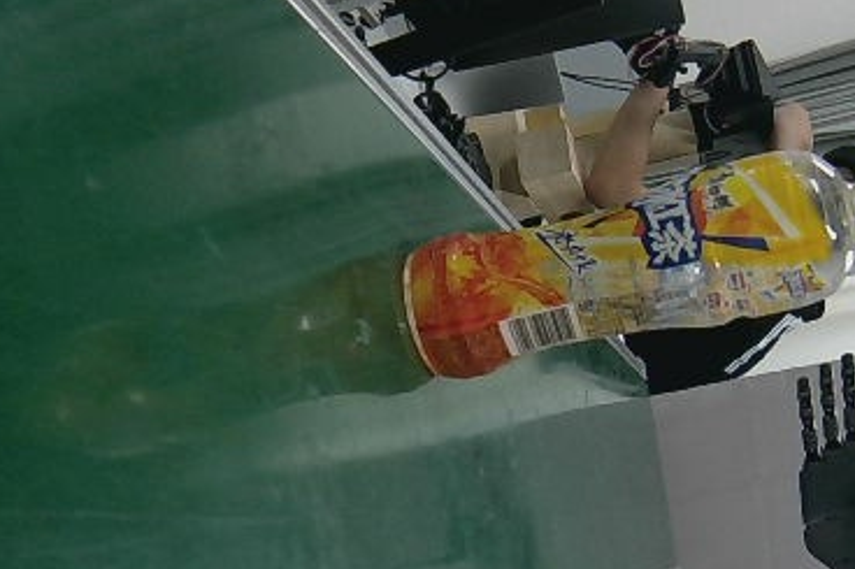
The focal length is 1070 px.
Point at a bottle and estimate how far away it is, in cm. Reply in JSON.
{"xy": [753, 235], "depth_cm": 46.7}
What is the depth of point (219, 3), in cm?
33.4
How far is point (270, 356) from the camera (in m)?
0.326
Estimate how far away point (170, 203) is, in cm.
28.0
